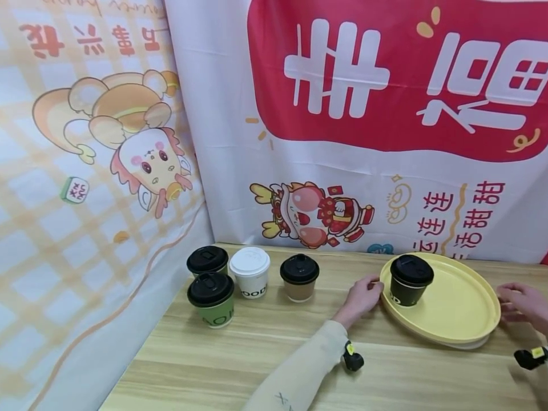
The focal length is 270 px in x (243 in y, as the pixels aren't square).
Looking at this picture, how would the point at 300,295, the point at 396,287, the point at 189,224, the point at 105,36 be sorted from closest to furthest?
1. the point at 105,36
2. the point at 396,287
3. the point at 300,295
4. the point at 189,224

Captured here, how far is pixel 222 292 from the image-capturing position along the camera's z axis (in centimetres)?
57.0

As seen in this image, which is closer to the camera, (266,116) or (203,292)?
(203,292)

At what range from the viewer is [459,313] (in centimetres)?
56.2

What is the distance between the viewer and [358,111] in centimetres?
56.3

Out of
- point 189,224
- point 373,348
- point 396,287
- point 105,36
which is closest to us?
point 105,36

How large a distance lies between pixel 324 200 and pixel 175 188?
363 millimetres

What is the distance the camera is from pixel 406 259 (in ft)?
1.847

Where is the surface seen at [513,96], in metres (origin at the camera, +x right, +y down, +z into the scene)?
(0.470, -0.239, 0.476)

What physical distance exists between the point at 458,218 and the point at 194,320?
27.32 inches

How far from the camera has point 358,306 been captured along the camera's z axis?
0.529 meters

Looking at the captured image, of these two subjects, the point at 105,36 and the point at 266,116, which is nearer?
the point at 105,36

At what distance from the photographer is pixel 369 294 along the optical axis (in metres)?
0.561

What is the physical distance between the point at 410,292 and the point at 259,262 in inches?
13.53

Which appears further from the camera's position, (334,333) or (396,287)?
(396,287)

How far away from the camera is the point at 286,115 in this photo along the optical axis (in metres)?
0.620

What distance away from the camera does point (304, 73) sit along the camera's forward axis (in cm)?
57.3

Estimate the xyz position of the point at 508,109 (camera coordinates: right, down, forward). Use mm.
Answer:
(473, -217, 492)

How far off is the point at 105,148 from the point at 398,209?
2.146 feet

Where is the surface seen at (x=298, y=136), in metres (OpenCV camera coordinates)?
(0.057, -0.178, 0.630)

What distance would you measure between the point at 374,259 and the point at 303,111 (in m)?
0.490

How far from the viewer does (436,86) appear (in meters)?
0.518

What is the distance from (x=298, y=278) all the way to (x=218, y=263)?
0.614 feet
